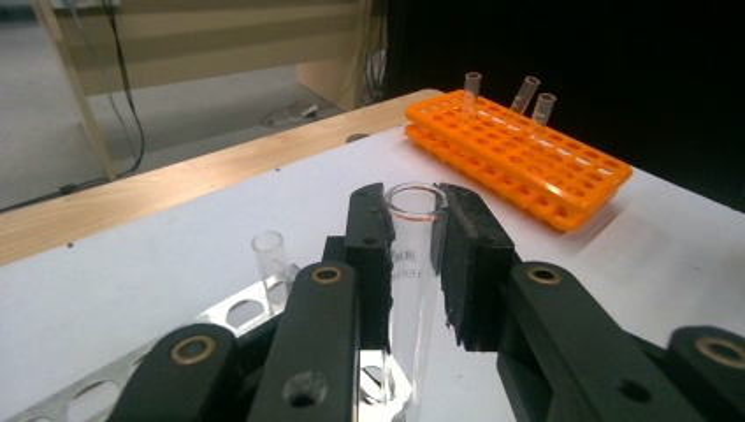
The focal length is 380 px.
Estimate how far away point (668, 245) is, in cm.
39.2
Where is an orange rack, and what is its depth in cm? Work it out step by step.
Location: (536, 166)
Endpoints: (409, 105), (603, 202)
Size in pixels = √((603 − 409)² + (202 − 105)²) = 217 px
Actual size ≈ 24.6 cm
Depth = focal length × actual size ÷ size in pixels = 380 × 24.6 ÷ 217 = 43.1 cm
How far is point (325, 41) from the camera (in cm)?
170.4
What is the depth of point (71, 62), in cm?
118.0
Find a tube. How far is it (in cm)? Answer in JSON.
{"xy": [410, 338], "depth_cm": 9.4}
